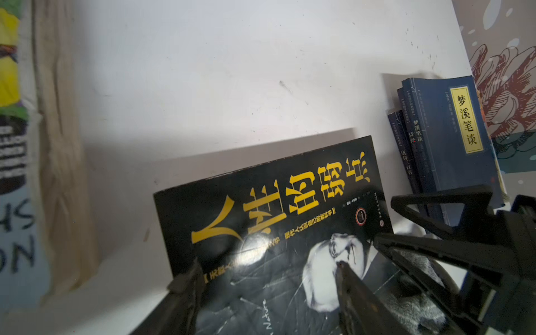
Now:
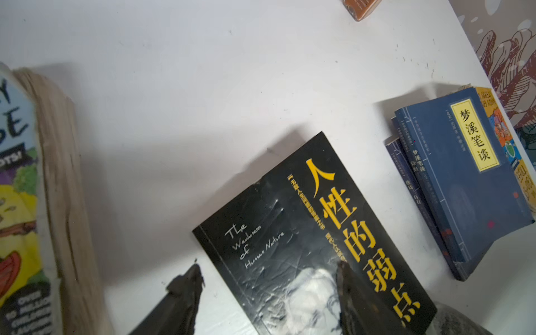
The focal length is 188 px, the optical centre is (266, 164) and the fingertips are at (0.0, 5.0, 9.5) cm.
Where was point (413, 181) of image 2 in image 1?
[407, 152]
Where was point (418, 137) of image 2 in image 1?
[420, 109]
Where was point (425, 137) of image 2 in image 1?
[425, 110]
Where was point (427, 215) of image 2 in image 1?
[415, 185]
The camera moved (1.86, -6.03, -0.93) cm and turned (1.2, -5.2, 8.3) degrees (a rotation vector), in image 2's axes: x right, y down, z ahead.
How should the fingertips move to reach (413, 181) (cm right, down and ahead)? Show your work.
Same point in image 1: (407, 152)
Lens distortion: small
Without the rotation = (407, 152) rotated by (-1.2, 5.2, -8.3) degrees = (432, 132)
Parallax in y = 132 - 181 = -49 px
Pixels from centre = 132 - 164 = -32 px
Depth = (focal length * move down - pixels from centre * move ahead) / parallax = (188 * (-6.03) - (-32) * (-0.93)) / (-49) = (-1133.64 - 29.76) / (-49) = -1163.4 / (-49) = 23.7 cm
Right of the camera = (x - centre x) * depth / focal length = (413 - 266) * 23.7 / 188 = 18.5 cm
Down from the camera = (y - centre y) * depth / focal length = (181 - 164) * 23.7 / 188 = 2.1 cm
From the fingertips = (right, down, depth) - fingertips = (18.5, 2.1, 23.7) - (0.0, 5.0, 9.5) = (18.5, -2.9, 14.2) cm
Would closing now pinch that exact spot? no
